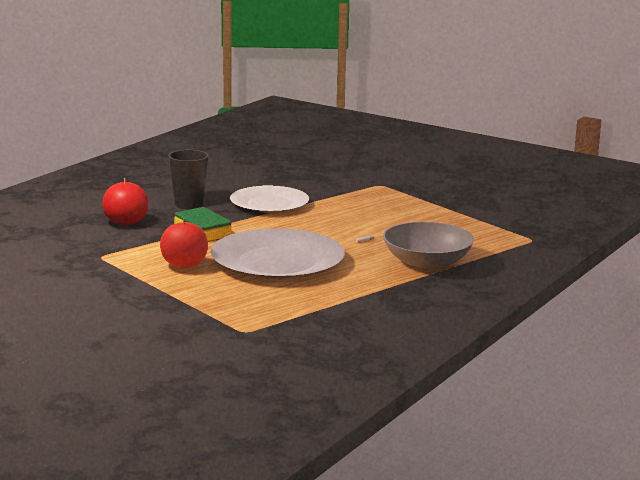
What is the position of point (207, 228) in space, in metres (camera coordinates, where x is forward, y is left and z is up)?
(2.415, 0.194, 0.020)

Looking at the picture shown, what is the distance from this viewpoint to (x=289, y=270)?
2.30m

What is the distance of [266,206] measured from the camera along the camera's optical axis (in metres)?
2.60

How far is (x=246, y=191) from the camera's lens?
2.65m

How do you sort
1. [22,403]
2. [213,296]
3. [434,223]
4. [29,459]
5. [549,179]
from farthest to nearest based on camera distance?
[549,179]
[434,223]
[213,296]
[22,403]
[29,459]

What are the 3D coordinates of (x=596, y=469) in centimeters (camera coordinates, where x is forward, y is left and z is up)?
(339.1, -66.9, -55.5)

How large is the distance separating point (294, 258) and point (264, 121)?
872mm

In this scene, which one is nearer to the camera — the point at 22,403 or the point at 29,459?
the point at 29,459

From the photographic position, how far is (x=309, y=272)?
2.25 m

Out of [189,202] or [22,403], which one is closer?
[22,403]

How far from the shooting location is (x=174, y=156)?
2.59 meters

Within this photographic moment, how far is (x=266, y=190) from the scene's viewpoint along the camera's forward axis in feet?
8.74

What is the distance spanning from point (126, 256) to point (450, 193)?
686 mm

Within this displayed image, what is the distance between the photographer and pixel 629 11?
16.201ft

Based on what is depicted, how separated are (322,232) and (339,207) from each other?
0.466ft

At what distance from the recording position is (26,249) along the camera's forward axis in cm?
237.2

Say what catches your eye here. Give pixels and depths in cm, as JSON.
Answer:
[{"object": "cup", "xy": [188, 177], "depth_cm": 255.5}, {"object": "plate", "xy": [269, 198], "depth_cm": 264.0}]

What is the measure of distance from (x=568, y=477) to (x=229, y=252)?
1.36 meters
